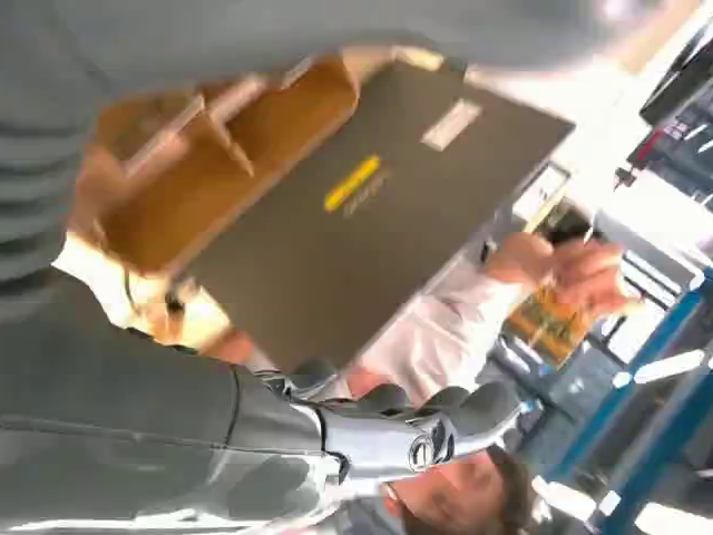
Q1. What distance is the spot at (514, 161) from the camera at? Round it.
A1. 17 inches

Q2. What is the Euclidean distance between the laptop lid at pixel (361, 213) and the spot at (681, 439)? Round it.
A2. 157 inches

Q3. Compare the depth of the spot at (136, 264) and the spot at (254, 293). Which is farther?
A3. the spot at (254, 293)

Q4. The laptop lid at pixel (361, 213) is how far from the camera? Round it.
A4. 18 inches

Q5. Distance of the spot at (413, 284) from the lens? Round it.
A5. 16 inches

